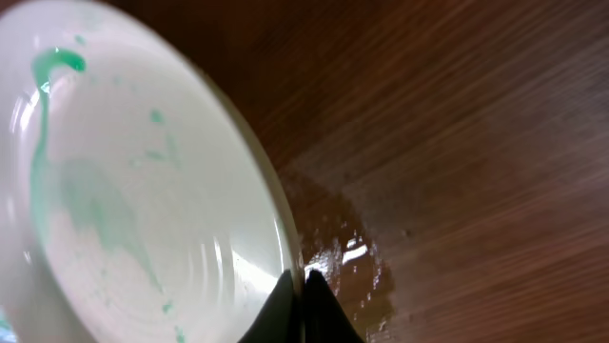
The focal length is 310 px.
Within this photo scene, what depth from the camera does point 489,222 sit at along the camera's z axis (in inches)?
5.86

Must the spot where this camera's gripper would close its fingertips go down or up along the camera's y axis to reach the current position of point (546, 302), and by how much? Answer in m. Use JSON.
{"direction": "down", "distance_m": 0.035}

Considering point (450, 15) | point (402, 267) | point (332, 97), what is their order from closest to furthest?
point (450, 15) → point (332, 97) → point (402, 267)

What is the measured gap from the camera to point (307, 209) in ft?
0.549

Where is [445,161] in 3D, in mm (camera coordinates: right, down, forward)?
(66, -4, 140)

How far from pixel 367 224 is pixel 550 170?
8.4 cm

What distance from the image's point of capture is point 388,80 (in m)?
0.131

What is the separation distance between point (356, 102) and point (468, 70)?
1.81 inches

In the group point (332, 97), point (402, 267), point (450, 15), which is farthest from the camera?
point (402, 267)

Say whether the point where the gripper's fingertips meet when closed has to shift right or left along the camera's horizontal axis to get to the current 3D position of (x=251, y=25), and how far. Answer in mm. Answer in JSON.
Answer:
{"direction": "left", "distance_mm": 21}

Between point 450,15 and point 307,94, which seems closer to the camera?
point 450,15

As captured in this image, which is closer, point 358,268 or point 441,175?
point 441,175

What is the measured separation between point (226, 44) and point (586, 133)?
6.10 inches

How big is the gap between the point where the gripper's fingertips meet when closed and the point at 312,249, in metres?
0.085

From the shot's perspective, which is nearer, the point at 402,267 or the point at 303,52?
the point at 303,52

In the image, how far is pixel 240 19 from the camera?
0.435ft

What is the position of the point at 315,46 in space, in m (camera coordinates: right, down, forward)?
(0.006, -0.053, 0.131)

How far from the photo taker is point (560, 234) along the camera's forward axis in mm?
144

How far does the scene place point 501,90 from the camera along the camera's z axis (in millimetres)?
123

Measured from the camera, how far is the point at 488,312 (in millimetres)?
172

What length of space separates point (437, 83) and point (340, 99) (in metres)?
0.041

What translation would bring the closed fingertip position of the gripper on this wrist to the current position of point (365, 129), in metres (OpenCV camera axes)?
(0.030, -0.054, 0.047)

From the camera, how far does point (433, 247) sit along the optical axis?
0.529ft

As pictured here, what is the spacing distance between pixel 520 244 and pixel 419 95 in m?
0.091

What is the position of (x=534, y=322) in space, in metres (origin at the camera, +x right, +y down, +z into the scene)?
(0.128, 0.084, 0.169)

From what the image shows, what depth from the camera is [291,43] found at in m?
0.132

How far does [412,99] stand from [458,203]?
0.056 m
